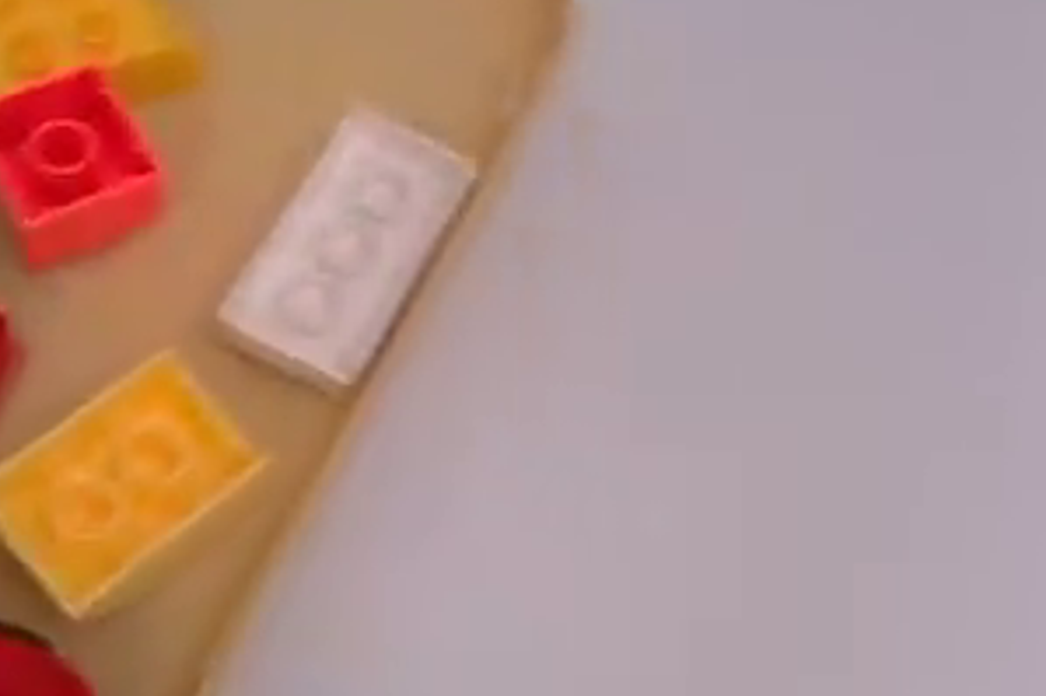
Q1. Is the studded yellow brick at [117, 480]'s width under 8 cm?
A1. yes

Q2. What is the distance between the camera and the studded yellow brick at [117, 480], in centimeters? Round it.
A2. 26 cm

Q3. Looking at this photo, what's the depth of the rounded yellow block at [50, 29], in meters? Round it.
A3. 0.30 m

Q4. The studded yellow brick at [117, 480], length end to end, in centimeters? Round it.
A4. 5 cm

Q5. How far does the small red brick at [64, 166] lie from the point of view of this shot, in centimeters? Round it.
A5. 29 cm

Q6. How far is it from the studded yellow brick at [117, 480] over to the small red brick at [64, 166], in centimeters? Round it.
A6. 8 cm

